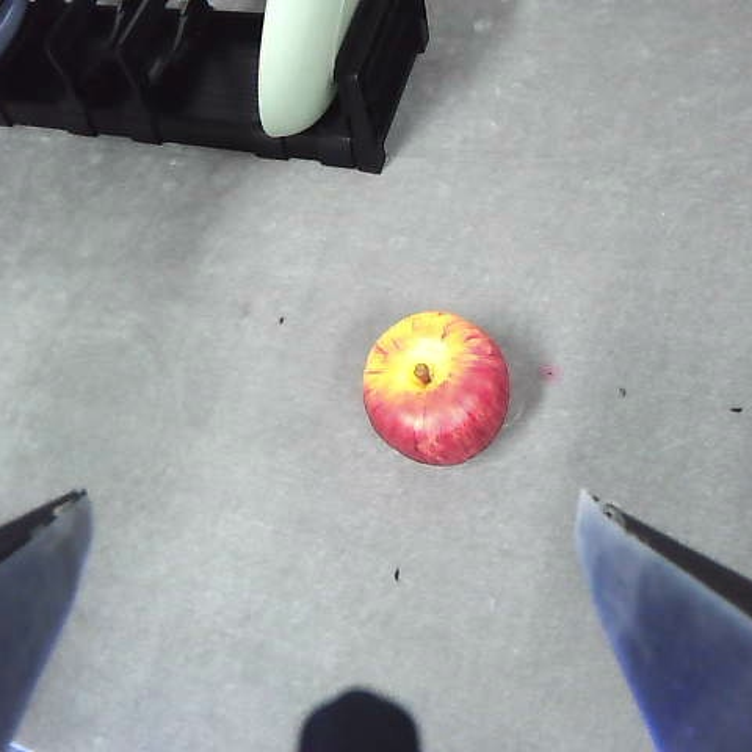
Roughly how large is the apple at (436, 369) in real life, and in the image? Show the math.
Physical span ≈ 7.2 cm
Opposite edges: (436, 312), (436, 464)
Span in the image = 464 - 312 = 152 px
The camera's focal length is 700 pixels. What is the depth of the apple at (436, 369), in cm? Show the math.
Distance = focal length * physical span / span in the image = 700 * 7.2 / 152 = 33.2 cm
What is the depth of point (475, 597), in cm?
33.9
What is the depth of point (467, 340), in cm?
32.4
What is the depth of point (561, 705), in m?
0.313
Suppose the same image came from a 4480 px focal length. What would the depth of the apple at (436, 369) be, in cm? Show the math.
Distance = focal length * physical span / span in the image = 4480 * 7.2 / 152 = 212.2 cm
